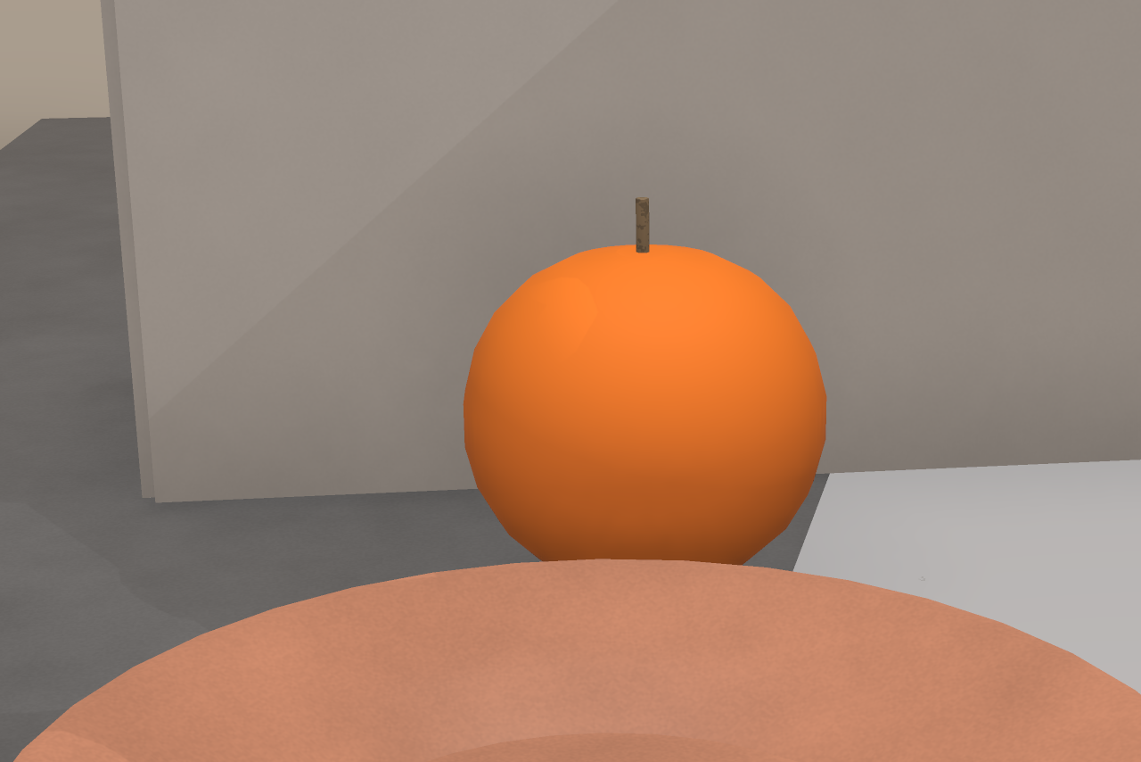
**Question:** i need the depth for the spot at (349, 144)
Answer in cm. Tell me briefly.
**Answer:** Close to 42.3 cm.

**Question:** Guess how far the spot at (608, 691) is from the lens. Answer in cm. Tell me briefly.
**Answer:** 33.0 cm or so.

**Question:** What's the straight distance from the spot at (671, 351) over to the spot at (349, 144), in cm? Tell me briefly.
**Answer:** It comes to 10.1 cm.

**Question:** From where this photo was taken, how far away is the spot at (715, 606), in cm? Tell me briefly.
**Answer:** It's 34.2 cm away.

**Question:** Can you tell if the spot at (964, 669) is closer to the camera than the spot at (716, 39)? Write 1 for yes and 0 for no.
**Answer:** 1

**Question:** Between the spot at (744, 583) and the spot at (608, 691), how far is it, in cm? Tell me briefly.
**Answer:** ~3.2 cm

